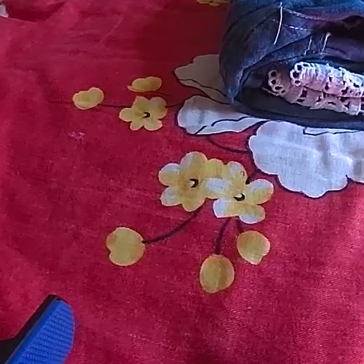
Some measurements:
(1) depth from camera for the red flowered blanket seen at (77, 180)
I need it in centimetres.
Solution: approximately 18.3 centimetres
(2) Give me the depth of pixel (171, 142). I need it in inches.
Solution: approximately 7.4 inches
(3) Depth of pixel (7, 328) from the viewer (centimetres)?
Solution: approximately 13.9 centimetres
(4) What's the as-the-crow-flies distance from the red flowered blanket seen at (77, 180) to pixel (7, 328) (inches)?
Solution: approximately 2.9 inches
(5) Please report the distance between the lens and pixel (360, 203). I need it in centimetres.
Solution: approximately 16.2 centimetres
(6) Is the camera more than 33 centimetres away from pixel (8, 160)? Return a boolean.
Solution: false
